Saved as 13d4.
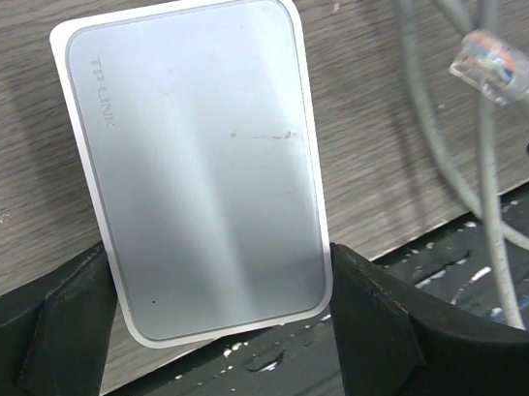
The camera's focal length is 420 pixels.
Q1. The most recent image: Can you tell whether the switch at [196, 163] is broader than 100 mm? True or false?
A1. False.

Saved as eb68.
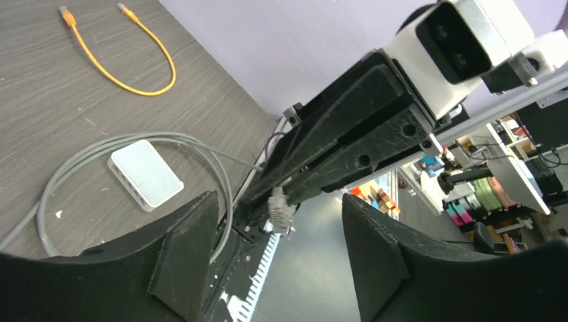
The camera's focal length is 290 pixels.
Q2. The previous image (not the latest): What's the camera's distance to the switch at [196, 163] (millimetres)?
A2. That's 123 mm.

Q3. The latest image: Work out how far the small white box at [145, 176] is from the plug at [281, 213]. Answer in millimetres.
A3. 337 mm

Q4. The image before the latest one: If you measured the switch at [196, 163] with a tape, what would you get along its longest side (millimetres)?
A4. It's 101 mm long.

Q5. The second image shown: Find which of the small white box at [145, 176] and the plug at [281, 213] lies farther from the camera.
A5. The small white box sits farther back.

